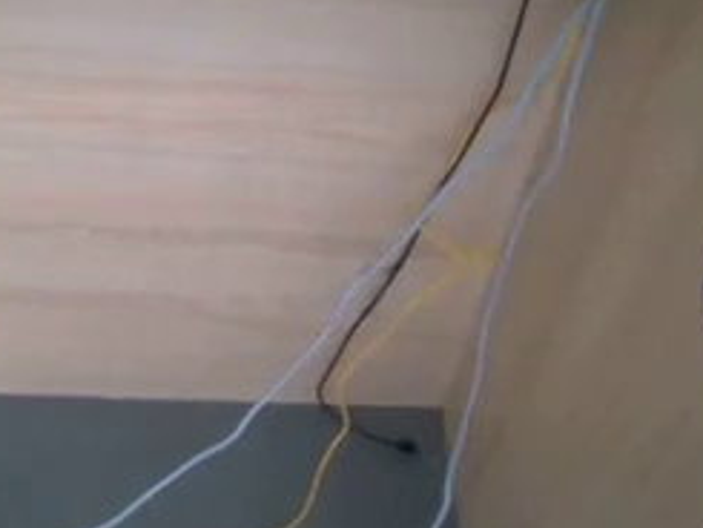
Q1. Which is closer to where the photo was taken from, the surface at [216, 196] or the surface at [449, 420]?
(a) the surface at [449, 420]
(b) the surface at [216, 196]
A1. (b) the surface at [216, 196]

Q2. Give the depth of the surface at [371, 400] relative to the camera.
(a) 92.7 centimetres
(b) 131.2 centimetres
A2. (b) 131.2 centimetres

Q3. Order the surface at [520, 176] and the surface at [618, 167] by distance to the camera: which is closest?
(a) the surface at [618, 167]
(b) the surface at [520, 176]
A3. (a) the surface at [618, 167]

Q4. what depth is the surface at [621, 294] at
(a) 133.6 centimetres
(b) 81.9 centimetres
A4. (b) 81.9 centimetres

Q5. Please tell me the depth of the surface at [520, 173] as seen from the camera.
(a) 72.8 centimetres
(b) 102.1 centimetres
A5. (b) 102.1 centimetres

Q6. Measure the straight-line distance from the surface at [618, 167] to the surface at [520, 176].
(a) 65.7 centimetres
(b) 35.4 centimetres
(c) 19.1 centimetres
A6. (c) 19.1 centimetres

Q7. Give the 3D distance separating the surface at [216, 196] and the surface at [520, 173].
(a) 3.1 centimetres
(b) 6.8 centimetres
(c) 14.9 centimetres
(d) 32.5 centimetres
A7. (d) 32.5 centimetres

